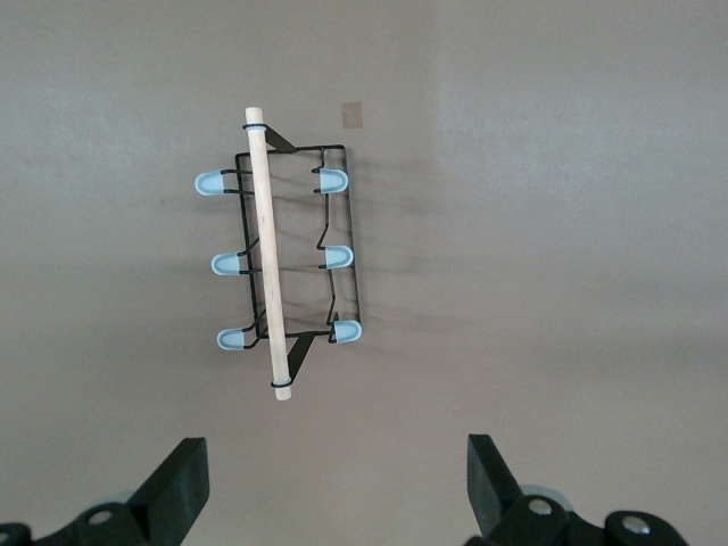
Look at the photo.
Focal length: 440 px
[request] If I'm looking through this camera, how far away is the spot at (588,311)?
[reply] 55.7 cm
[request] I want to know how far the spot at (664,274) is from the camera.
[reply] 54.8 cm
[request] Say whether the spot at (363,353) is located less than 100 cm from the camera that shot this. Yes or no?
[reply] yes
